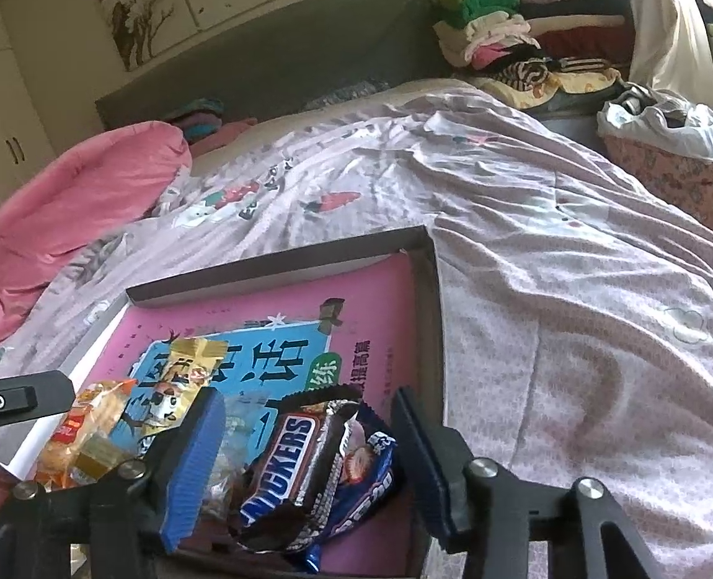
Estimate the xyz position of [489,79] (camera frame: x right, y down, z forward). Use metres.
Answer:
(0.544, -0.816, 1.271)

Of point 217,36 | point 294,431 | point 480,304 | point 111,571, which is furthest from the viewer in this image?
point 217,36

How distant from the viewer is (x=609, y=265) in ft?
0.66

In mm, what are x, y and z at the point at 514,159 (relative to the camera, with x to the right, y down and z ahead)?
(198, -158, 422)

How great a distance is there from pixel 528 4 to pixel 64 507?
184.8 cm

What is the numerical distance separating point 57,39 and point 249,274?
3.07m

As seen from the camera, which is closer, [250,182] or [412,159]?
[412,159]

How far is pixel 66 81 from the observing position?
1857 millimetres

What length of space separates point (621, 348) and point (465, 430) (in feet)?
0.29

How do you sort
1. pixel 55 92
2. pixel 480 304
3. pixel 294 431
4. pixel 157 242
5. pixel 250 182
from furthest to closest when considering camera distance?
pixel 55 92, pixel 250 182, pixel 157 242, pixel 480 304, pixel 294 431

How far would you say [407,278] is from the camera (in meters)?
0.26

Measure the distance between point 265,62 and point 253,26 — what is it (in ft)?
0.78

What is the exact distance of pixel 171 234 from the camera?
20.02 inches

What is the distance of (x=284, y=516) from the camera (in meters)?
0.10

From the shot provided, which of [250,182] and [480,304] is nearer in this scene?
[480,304]

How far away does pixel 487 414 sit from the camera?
16.9 centimetres

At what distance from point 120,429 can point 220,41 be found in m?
2.23

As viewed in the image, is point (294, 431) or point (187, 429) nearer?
point (187, 429)

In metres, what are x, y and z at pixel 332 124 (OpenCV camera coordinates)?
(-0.053, -0.412, 0.887)

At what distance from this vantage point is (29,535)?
40 mm

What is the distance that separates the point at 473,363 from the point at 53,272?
2.471ft

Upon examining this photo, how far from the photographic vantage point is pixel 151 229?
545mm

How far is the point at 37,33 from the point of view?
1.61m
